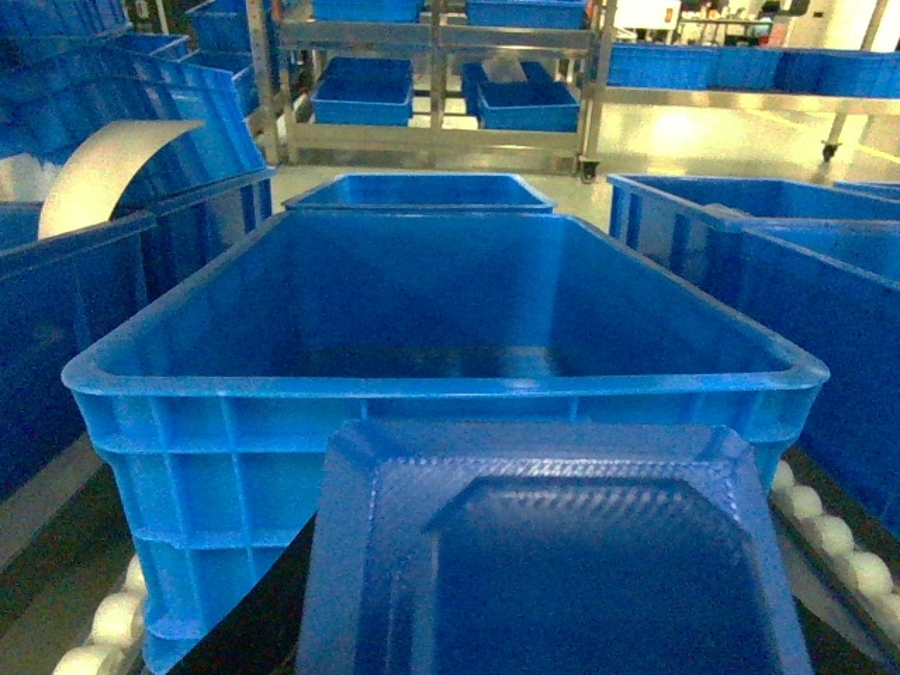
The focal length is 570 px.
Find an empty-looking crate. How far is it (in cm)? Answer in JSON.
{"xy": [554, 312], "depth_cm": 62.0}
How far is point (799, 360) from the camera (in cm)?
25.3
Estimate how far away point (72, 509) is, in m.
0.370
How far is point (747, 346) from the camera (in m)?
0.287
